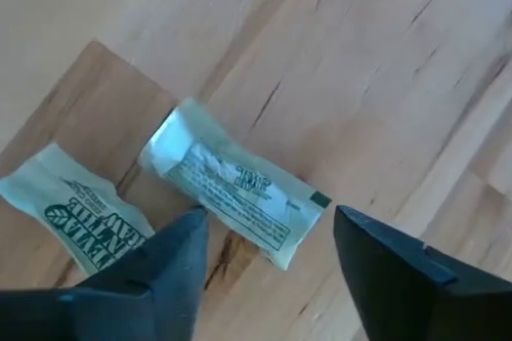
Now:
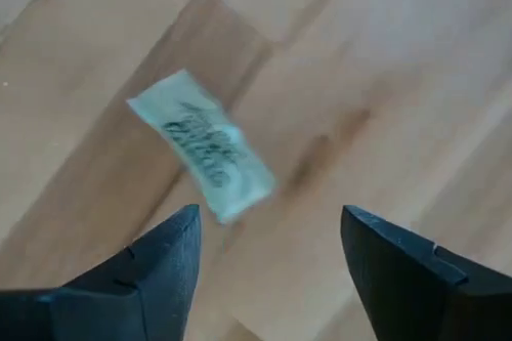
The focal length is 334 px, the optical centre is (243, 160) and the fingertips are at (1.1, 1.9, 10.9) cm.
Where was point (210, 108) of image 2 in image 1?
[101, 187]
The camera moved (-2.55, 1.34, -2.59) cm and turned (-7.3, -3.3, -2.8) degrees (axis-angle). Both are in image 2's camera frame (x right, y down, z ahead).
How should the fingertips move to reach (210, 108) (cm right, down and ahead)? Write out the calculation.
Match in image 1: (101, 187)
Lens distortion: small
Without the rotation = (101, 187) rotated by (7.3, 3.3, 2.8) degrees = (123, 138)
Disparity in x = 123 - 210 = -87 px
Pixels from centre = 123 - 243 = -120 px
Depth = (focal length * move right - pixels from centre * move ahead) / disparity = (334 * (-2.55) - (-120) * (-2.59)) / (-87) = (-851.7 - 310.8) / (-87) = -1162.5 / (-87) = 13.4 cm
Right of the camera = (x - centre x) * depth / focal length = (210 - 243) * 13.4 / 334 = -1.3 cm
Down from the camera = (y - centre y) * depth / focal length = (108 - 160) * 13.4 / 334 = -2.1 cm
Offset = (right, down, depth) - fingertips = (-1.3, -2.1, 13.4) - (1.1, 1.9, 10.9) = (-2.4, -4.0, 2.5) cm
Would closing now pinch that exact spot? no
